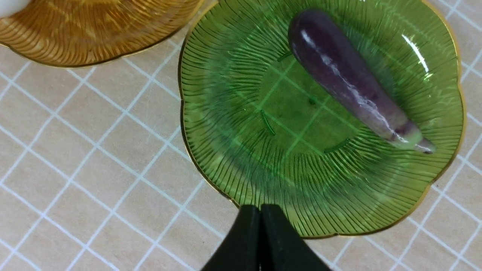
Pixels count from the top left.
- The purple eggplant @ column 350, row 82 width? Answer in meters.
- 0.036 meters
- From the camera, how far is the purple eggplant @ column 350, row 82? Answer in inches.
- 11.5 inches
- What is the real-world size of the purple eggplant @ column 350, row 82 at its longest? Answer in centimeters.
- 14.5 centimeters
